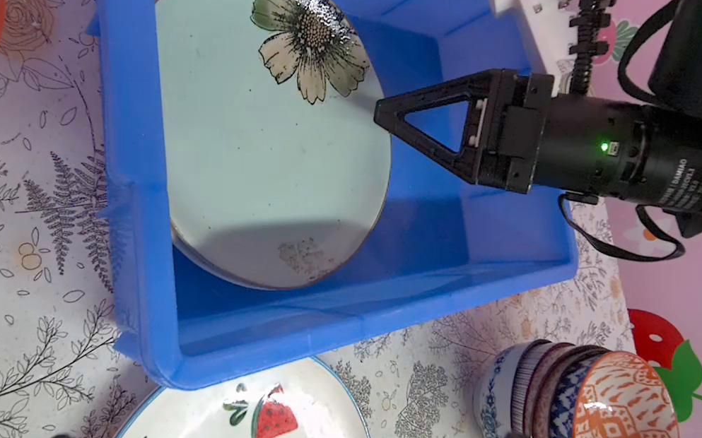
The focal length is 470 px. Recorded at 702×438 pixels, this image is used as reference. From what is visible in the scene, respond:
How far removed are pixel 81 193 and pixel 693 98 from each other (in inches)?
12.94

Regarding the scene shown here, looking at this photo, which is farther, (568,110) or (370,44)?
(370,44)

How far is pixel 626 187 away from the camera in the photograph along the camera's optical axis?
0.305 meters

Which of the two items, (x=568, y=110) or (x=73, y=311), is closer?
(x=73, y=311)

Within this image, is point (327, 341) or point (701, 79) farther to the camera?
point (701, 79)

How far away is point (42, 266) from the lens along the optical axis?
0.231 metres

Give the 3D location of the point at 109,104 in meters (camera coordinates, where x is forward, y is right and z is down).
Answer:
(0.177, -0.097, -0.042)

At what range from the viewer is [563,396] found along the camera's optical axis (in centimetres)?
37.8

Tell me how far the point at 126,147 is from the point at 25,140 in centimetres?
10.4

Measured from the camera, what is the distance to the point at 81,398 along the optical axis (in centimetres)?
24.0

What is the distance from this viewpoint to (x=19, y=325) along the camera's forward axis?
0.730ft

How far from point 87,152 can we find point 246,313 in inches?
4.94

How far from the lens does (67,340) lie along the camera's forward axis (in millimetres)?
237

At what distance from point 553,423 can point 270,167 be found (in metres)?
0.273

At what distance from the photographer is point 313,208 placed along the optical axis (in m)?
0.316

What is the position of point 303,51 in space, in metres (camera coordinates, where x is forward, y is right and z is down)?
(0.329, -0.035, -0.111)

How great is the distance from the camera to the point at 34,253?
9.02 inches

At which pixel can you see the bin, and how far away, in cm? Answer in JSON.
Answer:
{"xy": [133, 112], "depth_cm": 17.6}
